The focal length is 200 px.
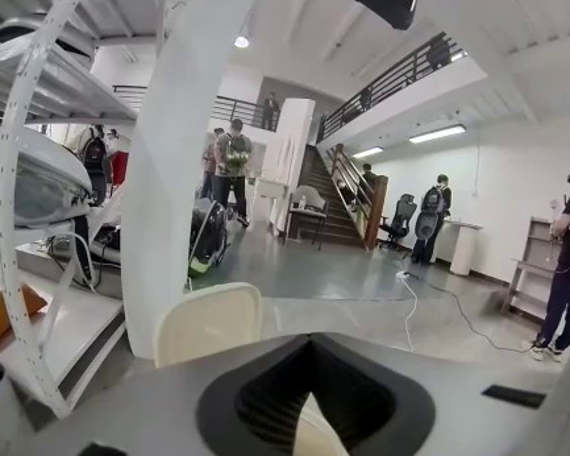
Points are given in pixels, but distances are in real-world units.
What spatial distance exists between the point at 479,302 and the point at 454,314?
0.935ft

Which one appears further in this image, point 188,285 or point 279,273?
point 279,273

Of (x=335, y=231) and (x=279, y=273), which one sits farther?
(x=335, y=231)

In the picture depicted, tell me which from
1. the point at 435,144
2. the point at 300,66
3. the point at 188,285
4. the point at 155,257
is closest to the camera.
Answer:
the point at 155,257

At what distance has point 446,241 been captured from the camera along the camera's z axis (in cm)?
258.0

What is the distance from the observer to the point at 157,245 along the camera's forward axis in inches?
25.44

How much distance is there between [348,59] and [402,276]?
593.7 cm

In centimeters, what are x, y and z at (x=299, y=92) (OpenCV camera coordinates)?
(36.9, -388.6, 511.8)

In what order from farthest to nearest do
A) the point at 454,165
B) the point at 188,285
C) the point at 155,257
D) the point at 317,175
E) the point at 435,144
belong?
the point at 317,175 > the point at 435,144 > the point at 454,165 > the point at 188,285 > the point at 155,257

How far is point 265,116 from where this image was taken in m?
4.975

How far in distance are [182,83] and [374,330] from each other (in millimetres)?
1440

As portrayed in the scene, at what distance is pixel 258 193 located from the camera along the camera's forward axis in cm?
241.9

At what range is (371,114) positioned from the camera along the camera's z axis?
311.8 cm

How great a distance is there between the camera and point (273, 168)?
132.86 inches

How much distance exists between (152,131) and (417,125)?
3822 mm

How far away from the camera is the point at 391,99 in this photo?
2624mm

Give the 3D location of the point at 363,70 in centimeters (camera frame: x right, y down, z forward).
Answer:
(217.7, -455.6, 462.5)

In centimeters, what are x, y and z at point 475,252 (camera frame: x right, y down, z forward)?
(270.8, 31.8, 211.2)

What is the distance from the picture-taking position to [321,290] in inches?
41.91

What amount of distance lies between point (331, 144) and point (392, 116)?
1.978 metres

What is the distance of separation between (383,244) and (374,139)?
2188 mm

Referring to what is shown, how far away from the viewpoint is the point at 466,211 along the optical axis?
7.646ft

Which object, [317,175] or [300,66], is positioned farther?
[300,66]
